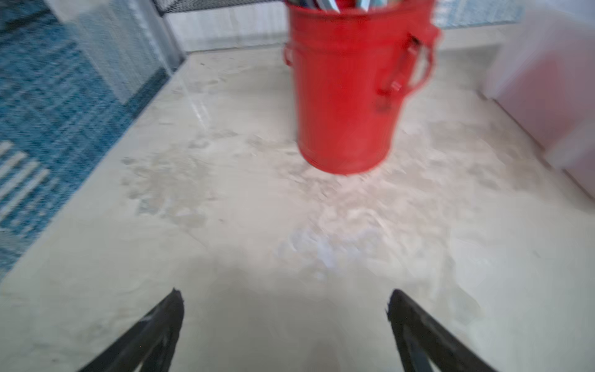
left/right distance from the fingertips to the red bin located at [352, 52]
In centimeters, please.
4 cm to the right
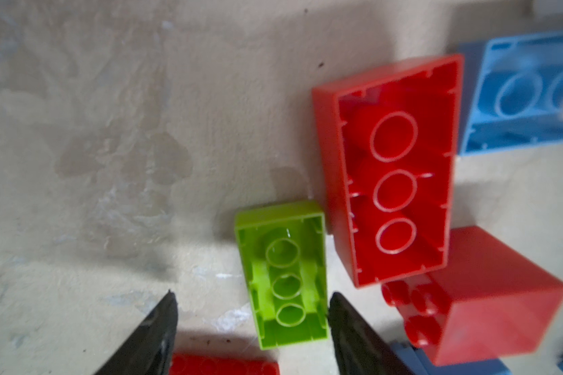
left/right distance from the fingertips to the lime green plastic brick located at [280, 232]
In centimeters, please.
1 cm to the right
